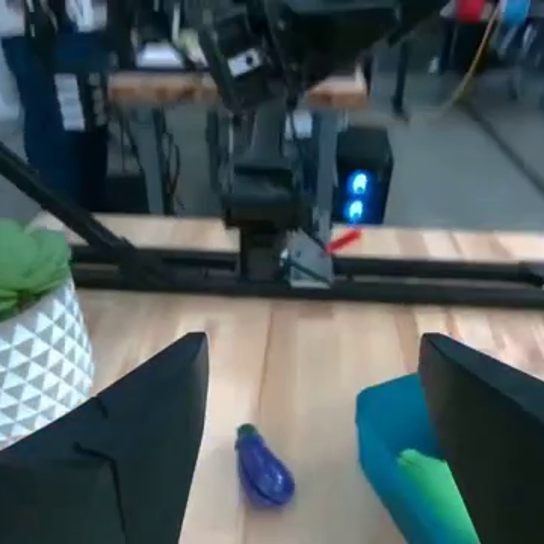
Question: Please work out how wide the eggplant seen at x=263, y=464 is. I need it in millimeters. A rough figure will do. Digits only.
Answer: 32

Question: How long is the eggplant seen at x=263, y=464 in actual size in millimeters? A rough figure will do. Digits only.
Answer: 59

Question: depth of the eggplant seen at x=263, y=464
I need it in millimeters. A rough figure will do. Digits only.
Answer: 364

